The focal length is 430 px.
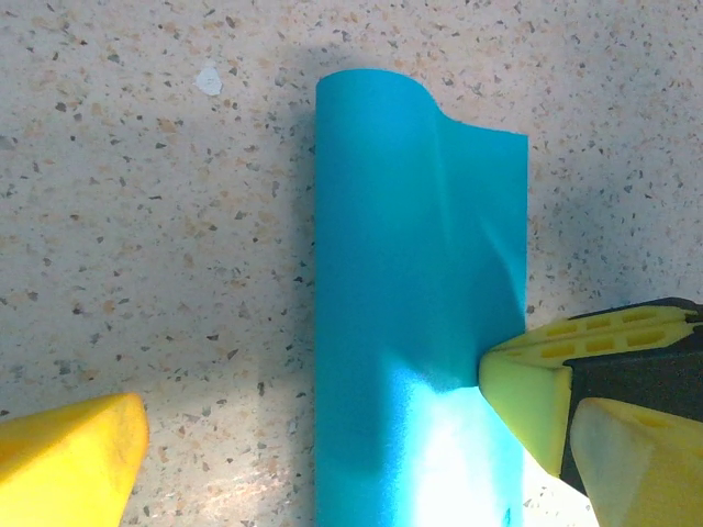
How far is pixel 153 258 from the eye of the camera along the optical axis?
0.403 feet

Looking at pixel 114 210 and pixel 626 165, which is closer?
pixel 114 210

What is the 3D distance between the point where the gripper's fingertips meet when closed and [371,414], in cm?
3.5

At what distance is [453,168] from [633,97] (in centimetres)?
9.9

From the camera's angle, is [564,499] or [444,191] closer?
[444,191]

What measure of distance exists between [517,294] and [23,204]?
16.0 cm

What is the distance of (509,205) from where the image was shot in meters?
0.160

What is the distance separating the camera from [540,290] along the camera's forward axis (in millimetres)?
166

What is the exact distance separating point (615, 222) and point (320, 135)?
0.435 feet

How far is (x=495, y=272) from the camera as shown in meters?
0.158

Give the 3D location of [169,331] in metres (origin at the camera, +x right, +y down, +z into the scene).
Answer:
(-0.053, 0.020, 0.124)

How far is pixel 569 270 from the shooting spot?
0.559 ft

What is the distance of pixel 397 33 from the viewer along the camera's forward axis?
14.6cm

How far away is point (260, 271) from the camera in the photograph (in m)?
0.132

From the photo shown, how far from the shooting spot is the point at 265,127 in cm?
13.2

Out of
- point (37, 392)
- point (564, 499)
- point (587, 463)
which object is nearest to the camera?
point (587, 463)

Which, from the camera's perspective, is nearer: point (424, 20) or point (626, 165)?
point (424, 20)

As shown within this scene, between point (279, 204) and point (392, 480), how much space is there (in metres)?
0.092

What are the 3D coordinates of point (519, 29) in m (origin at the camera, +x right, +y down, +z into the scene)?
(0.064, -0.090, 0.162)

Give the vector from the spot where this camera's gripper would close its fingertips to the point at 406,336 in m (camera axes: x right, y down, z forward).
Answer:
(0.015, -0.012, 0.035)

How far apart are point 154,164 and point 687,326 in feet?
0.525

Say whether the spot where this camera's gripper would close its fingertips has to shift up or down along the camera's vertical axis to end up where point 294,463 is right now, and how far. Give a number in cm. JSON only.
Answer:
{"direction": "down", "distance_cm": 3.0}

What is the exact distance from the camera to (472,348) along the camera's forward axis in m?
0.153

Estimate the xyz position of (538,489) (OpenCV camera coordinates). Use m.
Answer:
(0.074, 0.089, 0.166)

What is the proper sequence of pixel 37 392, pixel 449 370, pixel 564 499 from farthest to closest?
pixel 564 499 → pixel 449 370 → pixel 37 392

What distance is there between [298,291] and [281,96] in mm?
62

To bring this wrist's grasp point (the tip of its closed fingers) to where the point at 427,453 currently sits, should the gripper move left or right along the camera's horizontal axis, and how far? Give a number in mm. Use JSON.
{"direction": "right", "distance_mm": 23}
